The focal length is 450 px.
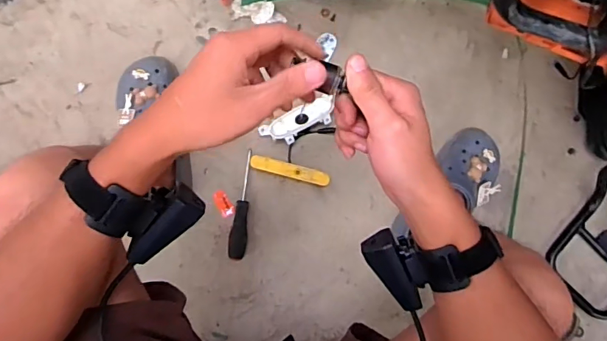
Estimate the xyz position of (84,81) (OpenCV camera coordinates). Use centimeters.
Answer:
(-39.8, -16.2, 80.6)

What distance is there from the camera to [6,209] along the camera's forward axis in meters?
0.353

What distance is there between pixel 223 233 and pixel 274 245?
0.096 metres

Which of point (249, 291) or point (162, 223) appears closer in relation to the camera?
point (162, 223)

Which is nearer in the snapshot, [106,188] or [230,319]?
[106,188]

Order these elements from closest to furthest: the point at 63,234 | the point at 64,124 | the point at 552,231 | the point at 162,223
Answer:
the point at 63,234 < the point at 162,223 < the point at 64,124 < the point at 552,231

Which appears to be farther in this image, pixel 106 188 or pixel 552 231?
pixel 552 231

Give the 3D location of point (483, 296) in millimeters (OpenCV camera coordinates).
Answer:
(139, 98, 350)

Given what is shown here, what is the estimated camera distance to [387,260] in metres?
0.382

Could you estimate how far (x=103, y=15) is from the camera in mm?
821

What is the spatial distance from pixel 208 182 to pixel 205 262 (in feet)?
0.482

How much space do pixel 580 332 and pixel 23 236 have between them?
95.6cm

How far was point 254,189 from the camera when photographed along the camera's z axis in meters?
0.824

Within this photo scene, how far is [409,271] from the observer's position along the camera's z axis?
15.02 inches

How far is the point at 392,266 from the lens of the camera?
383 millimetres

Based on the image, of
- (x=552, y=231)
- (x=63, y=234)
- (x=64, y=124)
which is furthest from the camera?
(x=552, y=231)

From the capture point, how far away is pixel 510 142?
90.9 cm

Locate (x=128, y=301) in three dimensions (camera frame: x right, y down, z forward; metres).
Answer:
(-0.166, 0.124, 0.418)

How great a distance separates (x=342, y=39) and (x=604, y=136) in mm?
532

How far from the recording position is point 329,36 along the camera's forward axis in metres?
0.850

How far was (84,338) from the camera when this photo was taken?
1.221 ft

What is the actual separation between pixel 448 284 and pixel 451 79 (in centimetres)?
63.5

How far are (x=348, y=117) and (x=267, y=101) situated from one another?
0.068m
